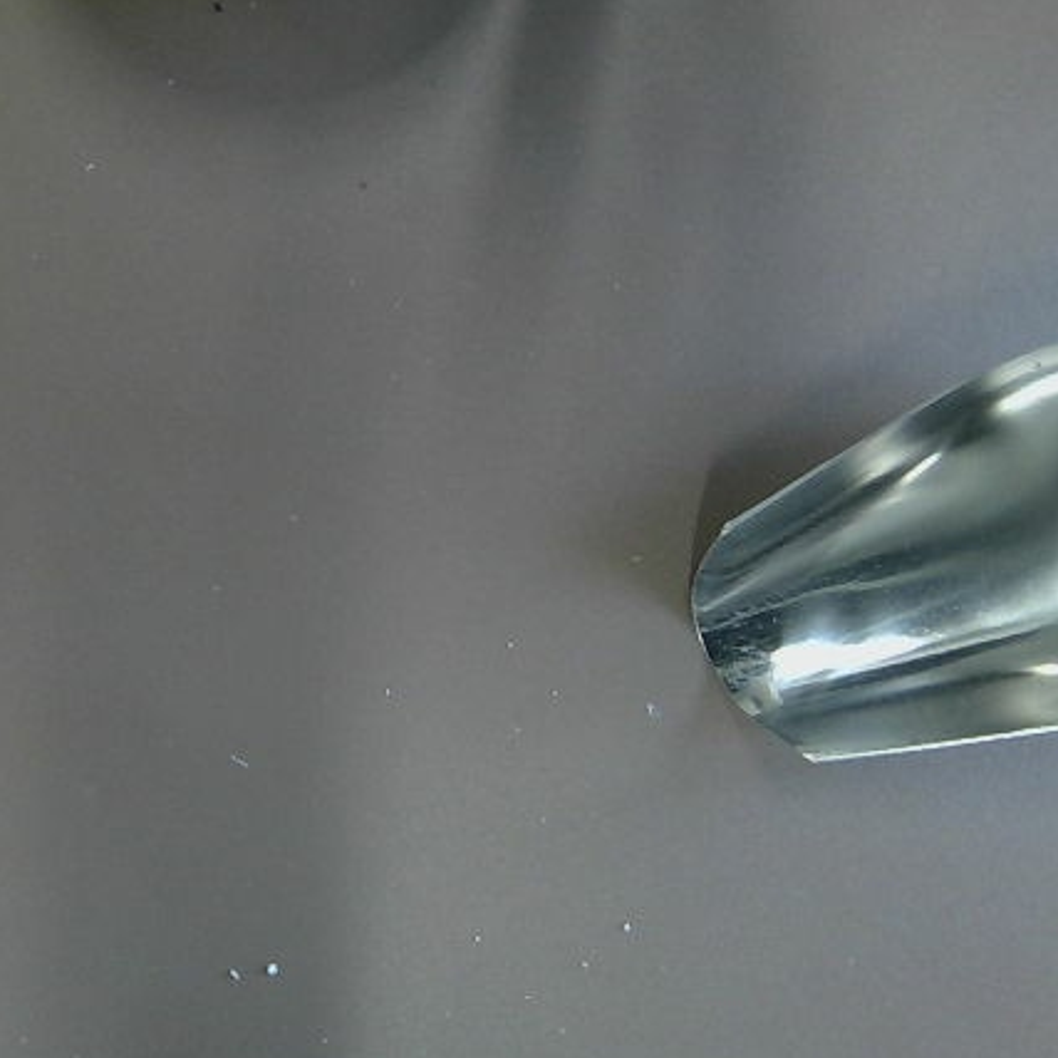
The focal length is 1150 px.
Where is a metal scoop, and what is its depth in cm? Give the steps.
Pixel: (972, 551)
Edges: (941, 394), (989, 740)
Size in pixels = sqrt((989 - 941)^2 + (740 - 394)^2) = 349 px
Actual size: about 9.6 cm
Depth = focal length * actual size / size in pixels = 1150 * 9.6 / 349 = 31.6 cm
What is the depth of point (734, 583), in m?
0.320
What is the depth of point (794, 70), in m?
0.326
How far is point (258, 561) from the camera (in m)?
0.329
